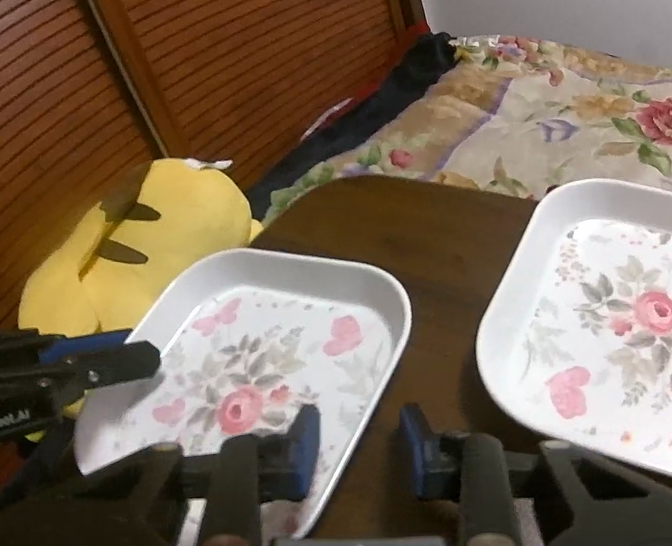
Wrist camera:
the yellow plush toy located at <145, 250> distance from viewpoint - 529 millimeters.
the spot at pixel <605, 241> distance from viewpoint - 190 millimeters.
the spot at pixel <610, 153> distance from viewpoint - 647 millimeters.
